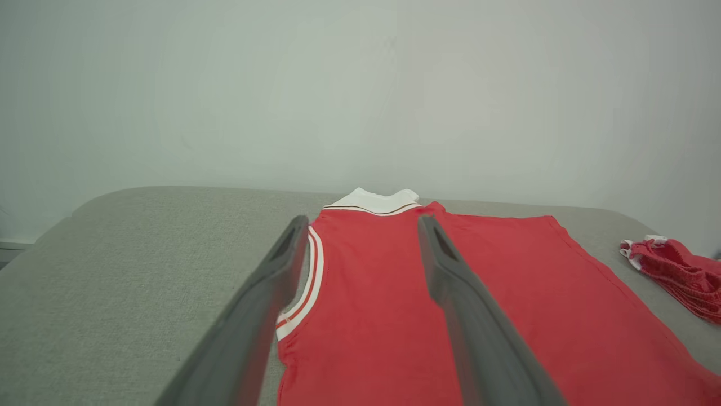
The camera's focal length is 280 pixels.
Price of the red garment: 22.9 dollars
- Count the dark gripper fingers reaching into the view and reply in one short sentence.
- There are two gripper fingers.
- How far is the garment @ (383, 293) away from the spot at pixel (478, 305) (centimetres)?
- 22.0 centimetres
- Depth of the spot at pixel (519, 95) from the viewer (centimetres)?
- 57.8 centimetres
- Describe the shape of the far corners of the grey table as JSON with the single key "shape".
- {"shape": "rounded"}
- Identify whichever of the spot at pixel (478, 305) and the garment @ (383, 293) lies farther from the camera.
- The garment @ (383, 293)
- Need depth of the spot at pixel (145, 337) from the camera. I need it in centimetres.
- 21.8 centimetres
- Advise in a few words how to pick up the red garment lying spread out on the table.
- Pinch an edge and lift gently.
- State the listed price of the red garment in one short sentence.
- The red garment is priced at 22.9 dollars.
